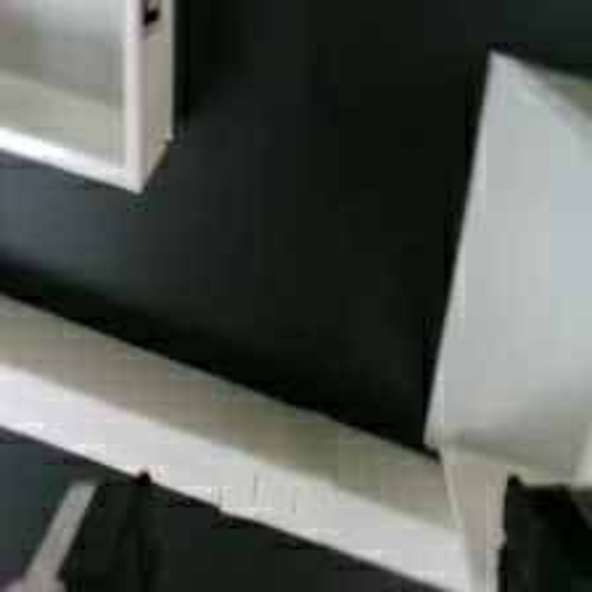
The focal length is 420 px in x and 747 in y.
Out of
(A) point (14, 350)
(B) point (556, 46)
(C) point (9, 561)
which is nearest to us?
(B) point (556, 46)

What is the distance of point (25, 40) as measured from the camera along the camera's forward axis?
0.18 metres

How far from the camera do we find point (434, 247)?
7.70 inches

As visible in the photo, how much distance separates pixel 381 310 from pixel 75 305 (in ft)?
0.50

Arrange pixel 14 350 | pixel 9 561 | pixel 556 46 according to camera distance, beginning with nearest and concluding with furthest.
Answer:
pixel 556 46 → pixel 14 350 → pixel 9 561

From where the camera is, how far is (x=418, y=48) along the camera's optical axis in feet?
0.57

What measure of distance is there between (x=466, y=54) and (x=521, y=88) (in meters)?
0.03

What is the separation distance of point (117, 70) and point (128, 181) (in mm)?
36

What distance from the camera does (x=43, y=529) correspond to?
0.25 metres

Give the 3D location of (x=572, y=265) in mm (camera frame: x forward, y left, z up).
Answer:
(194, -126, 7)

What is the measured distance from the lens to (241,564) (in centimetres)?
24.9

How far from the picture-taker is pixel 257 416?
21.3 cm

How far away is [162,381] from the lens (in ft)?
0.69

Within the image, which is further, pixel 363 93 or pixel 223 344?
pixel 223 344

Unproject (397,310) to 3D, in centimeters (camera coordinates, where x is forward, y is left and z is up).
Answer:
(20.5, -4.8, -0.5)

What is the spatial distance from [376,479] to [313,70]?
4.61 inches

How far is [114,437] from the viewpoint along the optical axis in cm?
20.2

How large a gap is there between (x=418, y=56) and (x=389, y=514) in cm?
12.1

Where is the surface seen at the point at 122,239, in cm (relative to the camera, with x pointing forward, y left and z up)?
(20.0, 8.5, 1.4)

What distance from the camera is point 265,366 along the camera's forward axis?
0.21m

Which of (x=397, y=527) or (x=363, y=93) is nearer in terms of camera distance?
(x=363, y=93)

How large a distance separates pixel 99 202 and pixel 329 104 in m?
0.11

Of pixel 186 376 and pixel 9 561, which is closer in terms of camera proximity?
pixel 186 376
